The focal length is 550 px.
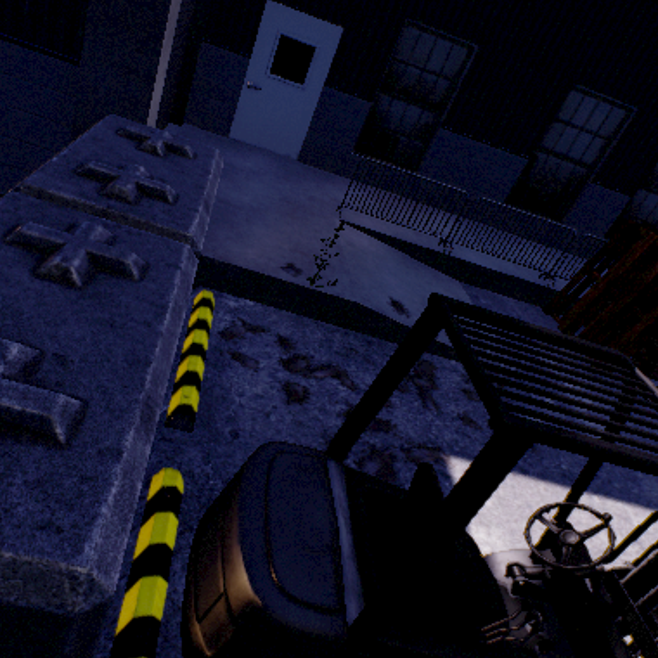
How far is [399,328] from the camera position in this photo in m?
7.02

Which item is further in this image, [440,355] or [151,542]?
[440,355]

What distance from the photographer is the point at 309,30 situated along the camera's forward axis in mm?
10715

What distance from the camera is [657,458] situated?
6.14ft

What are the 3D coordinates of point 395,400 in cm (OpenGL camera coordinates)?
(66, -77, -596)

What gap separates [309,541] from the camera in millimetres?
2346

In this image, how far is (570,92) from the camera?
39.2 feet

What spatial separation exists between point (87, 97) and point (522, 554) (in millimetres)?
5251

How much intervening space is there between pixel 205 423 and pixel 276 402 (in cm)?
83

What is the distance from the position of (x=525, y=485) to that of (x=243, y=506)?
155 inches

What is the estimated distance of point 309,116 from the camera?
11.5 meters

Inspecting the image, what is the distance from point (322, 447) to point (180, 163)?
8.52ft

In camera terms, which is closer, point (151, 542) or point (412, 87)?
point (151, 542)

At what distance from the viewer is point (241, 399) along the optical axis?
4.94 metres

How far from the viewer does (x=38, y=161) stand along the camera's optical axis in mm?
5541

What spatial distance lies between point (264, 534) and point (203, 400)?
255cm

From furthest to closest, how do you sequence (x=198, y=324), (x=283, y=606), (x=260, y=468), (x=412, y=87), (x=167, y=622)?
1. (x=412, y=87)
2. (x=198, y=324)
3. (x=167, y=622)
4. (x=260, y=468)
5. (x=283, y=606)

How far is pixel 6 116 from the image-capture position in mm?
5292

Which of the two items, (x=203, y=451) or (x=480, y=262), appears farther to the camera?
(x=480, y=262)

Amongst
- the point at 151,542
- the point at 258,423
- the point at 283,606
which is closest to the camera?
the point at 283,606

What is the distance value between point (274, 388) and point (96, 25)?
12.0 ft

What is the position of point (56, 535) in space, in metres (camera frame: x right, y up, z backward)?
(-0.61, -0.47, -1.15)

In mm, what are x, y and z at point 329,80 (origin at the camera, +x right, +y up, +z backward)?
(-76, 4764, -11106)
